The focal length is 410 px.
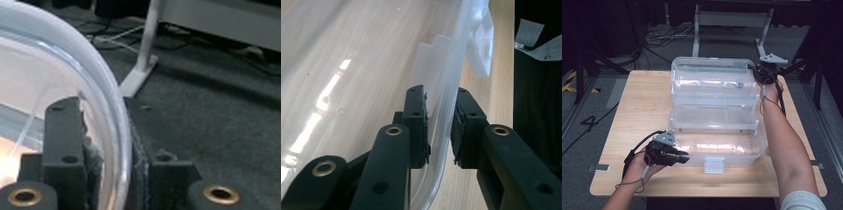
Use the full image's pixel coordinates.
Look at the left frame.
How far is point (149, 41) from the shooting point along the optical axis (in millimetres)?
1589

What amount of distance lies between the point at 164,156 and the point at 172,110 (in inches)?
58.14

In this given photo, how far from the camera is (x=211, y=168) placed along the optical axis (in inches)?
53.52

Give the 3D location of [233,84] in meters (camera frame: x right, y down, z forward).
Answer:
(0.373, -0.085, 1.772)

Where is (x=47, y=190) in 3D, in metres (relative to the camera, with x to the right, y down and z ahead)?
(-0.016, 0.015, 0.070)

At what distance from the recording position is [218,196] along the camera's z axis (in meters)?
0.076

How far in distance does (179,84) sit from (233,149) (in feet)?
1.234

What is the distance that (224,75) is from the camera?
1.821 metres

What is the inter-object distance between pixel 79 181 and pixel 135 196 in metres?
0.014

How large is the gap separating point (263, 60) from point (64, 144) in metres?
1.983

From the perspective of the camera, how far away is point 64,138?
0.279 ft

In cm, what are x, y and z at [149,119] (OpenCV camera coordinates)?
(0.2, 0.4, 9.8)

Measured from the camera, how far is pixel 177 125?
1.490 m

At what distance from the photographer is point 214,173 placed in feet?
4.407

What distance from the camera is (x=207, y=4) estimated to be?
4.979 ft

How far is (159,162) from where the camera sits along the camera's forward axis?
0.080 meters
